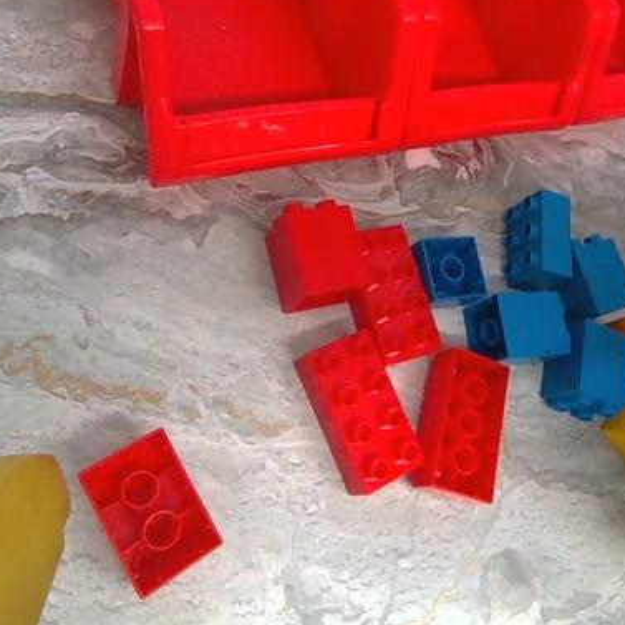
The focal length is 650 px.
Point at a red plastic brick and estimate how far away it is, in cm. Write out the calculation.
Pixel: (156, 521)
Edge pixels: (118, 451), (182, 571)
Span in the image = sqrt((182 - 118)^2 + (571 - 451)^2) = 136 px
Actual span: about 4.7 cm
Distance from the camera = focal length * actual span / span in the image = 650 * 4.7 / 136 = 22.5 cm
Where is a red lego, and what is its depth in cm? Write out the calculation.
Pixel: (465, 397)
Edge pixels: (452, 491), (472, 353)
Span in the image = sqrt((472 - 452)^2 + (491 - 353)^2) = 139 px
Actual span: about 6.2 cm
Distance from the camera = focal length * actual span / span in the image = 650 * 6.2 / 139 = 29.0 cm
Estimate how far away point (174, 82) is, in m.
0.311
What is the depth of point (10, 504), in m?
0.081
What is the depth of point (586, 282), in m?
0.340
